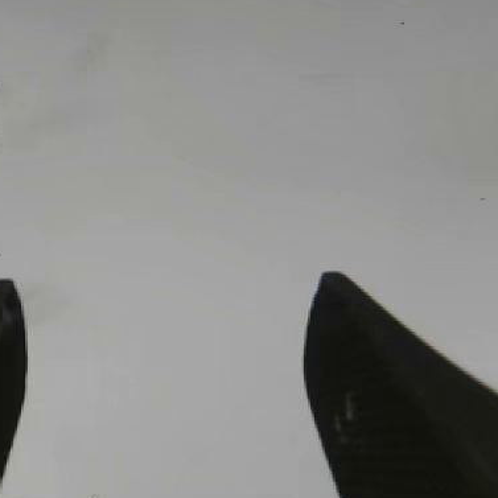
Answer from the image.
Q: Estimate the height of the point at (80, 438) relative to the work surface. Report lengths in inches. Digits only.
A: 0.0
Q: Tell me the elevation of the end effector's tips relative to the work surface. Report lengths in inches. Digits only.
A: 8.7
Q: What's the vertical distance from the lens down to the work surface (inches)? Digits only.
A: 13.1
